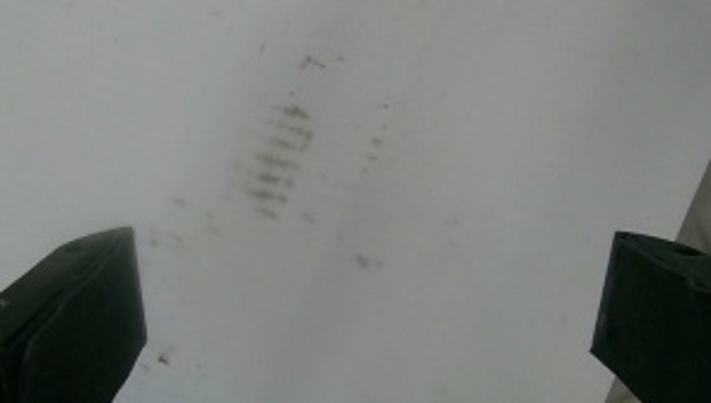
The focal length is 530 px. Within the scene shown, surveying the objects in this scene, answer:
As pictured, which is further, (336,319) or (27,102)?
(27,102)

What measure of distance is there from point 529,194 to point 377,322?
0.119 meters

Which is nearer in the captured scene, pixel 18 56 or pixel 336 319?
pixel 336 319

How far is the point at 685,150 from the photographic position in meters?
0.321

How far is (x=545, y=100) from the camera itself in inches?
12.87

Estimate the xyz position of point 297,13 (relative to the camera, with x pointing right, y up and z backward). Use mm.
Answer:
(-37, 120, -339)

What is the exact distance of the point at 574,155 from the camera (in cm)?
32.3

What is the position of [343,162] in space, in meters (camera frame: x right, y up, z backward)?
(-0.008, 0.024, -0.330)

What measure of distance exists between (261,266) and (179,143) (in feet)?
0.318

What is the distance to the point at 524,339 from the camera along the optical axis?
316 millimetres

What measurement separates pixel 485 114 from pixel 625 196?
95 mm

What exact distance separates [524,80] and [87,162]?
0.284m

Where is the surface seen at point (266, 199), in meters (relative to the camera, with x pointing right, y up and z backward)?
(-0.057, 0.001, -0.330)

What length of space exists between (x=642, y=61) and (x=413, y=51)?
0.134 metres

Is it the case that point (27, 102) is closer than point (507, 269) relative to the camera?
No

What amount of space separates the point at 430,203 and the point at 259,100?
127 mm

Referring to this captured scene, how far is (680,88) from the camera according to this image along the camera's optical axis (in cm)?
32.4

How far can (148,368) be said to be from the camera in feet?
1.065

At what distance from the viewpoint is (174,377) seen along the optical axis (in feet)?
1.062

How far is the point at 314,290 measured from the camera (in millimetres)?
324

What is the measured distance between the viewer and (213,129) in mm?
336
